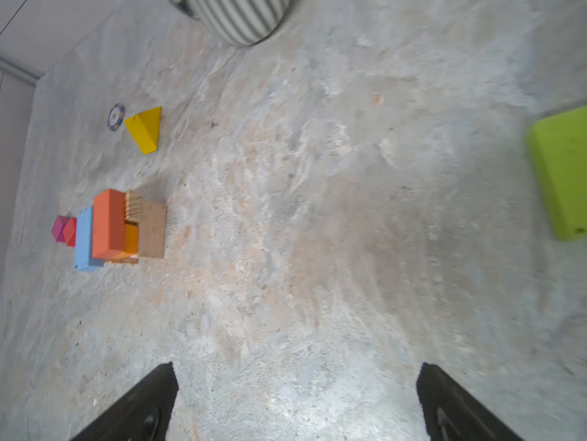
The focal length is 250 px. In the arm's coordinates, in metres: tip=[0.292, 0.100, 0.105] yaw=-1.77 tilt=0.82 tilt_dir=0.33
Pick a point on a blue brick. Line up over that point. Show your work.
Blue brick: at (86, 264)
Going straight down, the gripper lands at: (355, 339)
Offset right in the image ≈ -0.251 m
Offset up in the image ≈ 0.059 m
Image right, in the arm's axes = (cos(yaw), sin(yaw)) = (cos(-1.77), sin(-1.77)) = (-0.198, -0.980)
Image up, in the arm's axes = (-sin(yaw), cos(yaw)) = (0.980, -0.198)
Move = offset right × image right + offset up × image up = -0.251 × (-0.198, -0.980) + 0.059 × (0.980, -0.198) = (0.108, 0.234) m
Target = tip + move = (0.292, 0.100) + (0.108, 0.234) = (0.400, 0.334) m
Length of the move = √(0.108² + 0.234²) = 0.258 m
Lined up already (within 0.02 m)? 0.258 ≥ 0.02, so no
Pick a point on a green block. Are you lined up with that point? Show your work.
Green block: at (578, 143)
Going straight down, the gripper lands at: (355, 339)
Offset right in the image ≈ 0.123 m
Offset up in the image ≈ 0.098 m
Image right, in the arm's axes = (cos(yaw), sin(yaw)) = (cos(-1.77), sin(-1.77)) = (-0.198, -0.980)
Image up, in the arm's axes = (-sin(yaw), cos(yaw)) = (0.980, -0.198)
Move = offset right × image right + offset up × image up = 0.123 × (-0.198, -0.980) + 0.098 × (0.980, -0.198) = (0.072, -0.140) m
Target = tip + move = (0.292, 0.100) + (0.072, -0.140) = (0.364, -0.040) m
Length of the move = √(0.072² + (-0.140)²) = 0.157 m
Lined up (within 0.02 m)? 0.157 ≥ 0.02, so no
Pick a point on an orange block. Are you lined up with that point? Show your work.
Orange block: at (108, 203)
Going straight down, the gripper lands at: (355, 339)
Offset right in the image ≈ -0.221 m
Offset up in the image ≈ 0.113 m
Image right, in the arm's axes = (cos(yaw), sin(yaw)) = (cos(-1.77), sin(-1.77)) = (-0.198, -0.980)
Image up, in the arm's axes = (-sin(yaw), cos(yaw)) = (0.980, -0.198)
Move = offset right × image right + offset up × image up = -0.221 × (-0.198, -0.980) + 0.113 × (0.980, -0.198) = (0.154, 0.194) m
Target = tip + move = (0.292, 0.100) + (0.154, 0.194) = (0.446, 0.294) m
Length of the move = √(0.154² + 0.194²) = 0.248 m
Lined up (within 0.02 m)? 0.248 ≥ 0.02, so no
